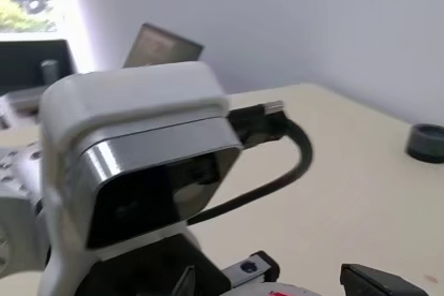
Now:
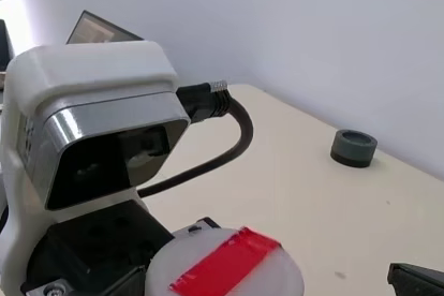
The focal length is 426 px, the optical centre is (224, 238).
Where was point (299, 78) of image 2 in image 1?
[365, 72]
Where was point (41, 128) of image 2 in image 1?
moved
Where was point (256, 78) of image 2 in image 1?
[318, 76]
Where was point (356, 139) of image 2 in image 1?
[434, 134]
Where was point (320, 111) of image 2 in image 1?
[389, 105]
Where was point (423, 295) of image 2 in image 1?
on the gripper
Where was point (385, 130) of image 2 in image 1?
out of view
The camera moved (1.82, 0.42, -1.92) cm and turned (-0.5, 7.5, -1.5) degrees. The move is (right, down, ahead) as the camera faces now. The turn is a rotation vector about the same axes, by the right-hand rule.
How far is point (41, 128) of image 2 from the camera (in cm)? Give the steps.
Same point in image 1: it moved, so can't triangulate
Depth ≈ 11.6 cm
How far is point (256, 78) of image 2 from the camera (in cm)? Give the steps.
Same point in image 1: (318, 76)
Lens distortion: small
With the camera's turn undone = (318, 76) rotated by (0.5, -7.5, 1.5) degrees = (265, 77)
Shift in x = 265 - 256 = 9 px, too small to triangulate
Depth ≈ 90.8 cm
